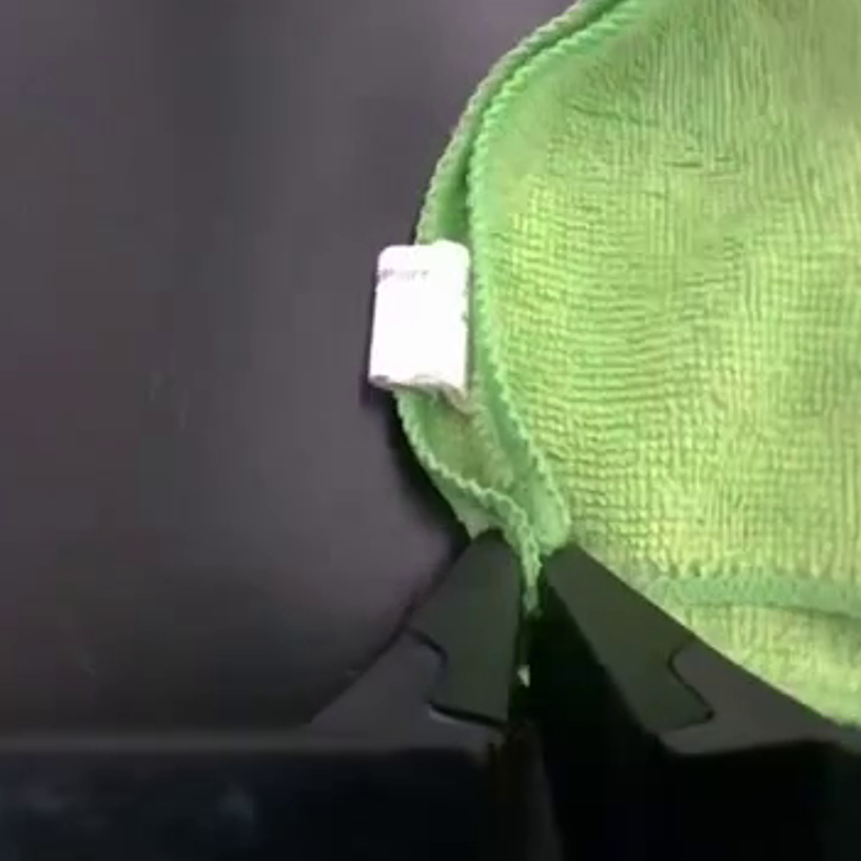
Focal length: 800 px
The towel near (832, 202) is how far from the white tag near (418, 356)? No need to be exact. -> approx. 8 centimeters
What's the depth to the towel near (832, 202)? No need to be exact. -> approx. 13 centimeters
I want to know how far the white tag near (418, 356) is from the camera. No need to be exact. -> approx. 11 centimeters
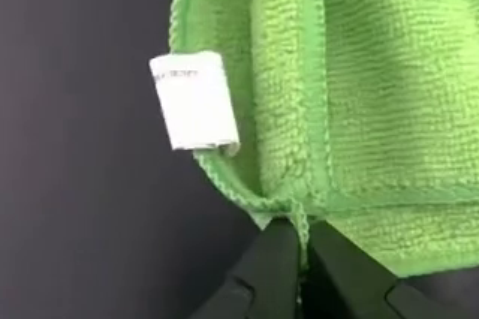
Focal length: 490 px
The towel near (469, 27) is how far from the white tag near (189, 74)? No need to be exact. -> approx. 7 centimeters
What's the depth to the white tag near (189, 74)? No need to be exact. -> approx. 12 centimeters
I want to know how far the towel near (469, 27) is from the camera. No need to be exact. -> approx. 12 centimeters
